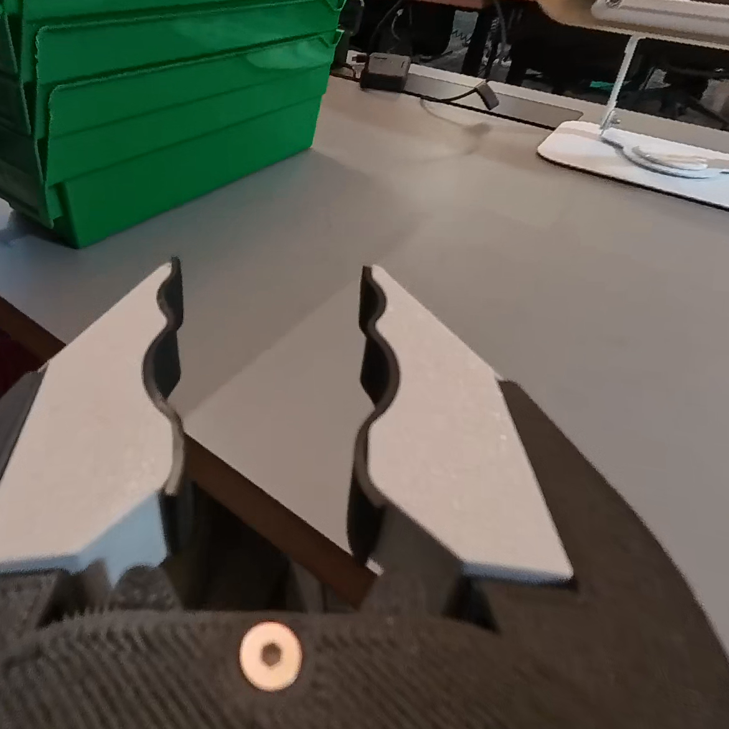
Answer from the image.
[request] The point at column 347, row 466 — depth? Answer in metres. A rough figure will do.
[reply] 0.22 m
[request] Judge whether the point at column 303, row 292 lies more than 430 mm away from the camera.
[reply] nope
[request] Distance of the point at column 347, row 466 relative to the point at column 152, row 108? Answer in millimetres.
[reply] 241 mm
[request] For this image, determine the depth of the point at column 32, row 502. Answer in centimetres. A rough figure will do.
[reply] 6 cm
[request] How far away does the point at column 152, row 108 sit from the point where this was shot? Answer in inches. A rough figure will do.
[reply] 11 in
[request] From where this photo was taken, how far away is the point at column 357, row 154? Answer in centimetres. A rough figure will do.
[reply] 47 cm
